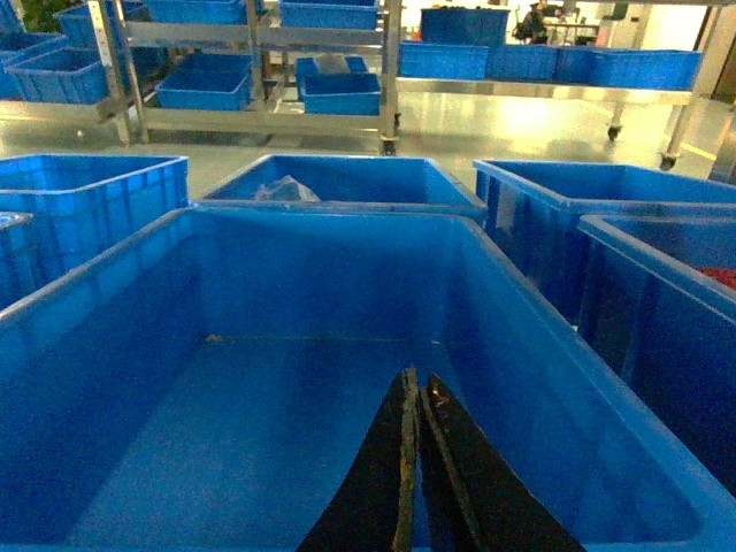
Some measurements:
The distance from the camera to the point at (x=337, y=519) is 2.4 in.
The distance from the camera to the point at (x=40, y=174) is 36.4 in.
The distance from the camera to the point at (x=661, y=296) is 15.2 in.
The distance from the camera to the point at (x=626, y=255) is 16.7 in.
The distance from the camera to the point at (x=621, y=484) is 7.4 in.
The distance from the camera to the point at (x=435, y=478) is 3.1 in.
